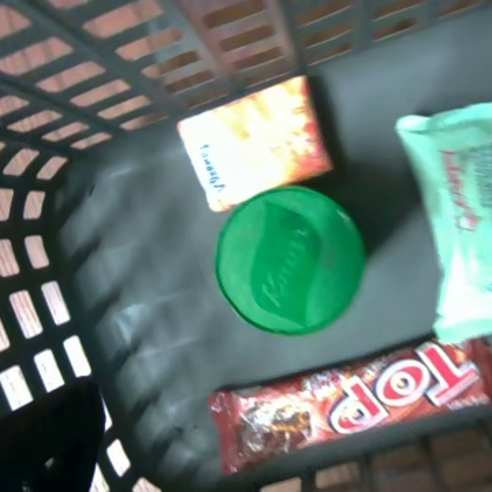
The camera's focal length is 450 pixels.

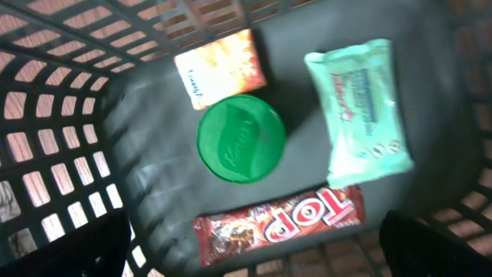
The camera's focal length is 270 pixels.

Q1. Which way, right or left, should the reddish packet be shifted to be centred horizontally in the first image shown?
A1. left

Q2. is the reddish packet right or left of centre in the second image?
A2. right

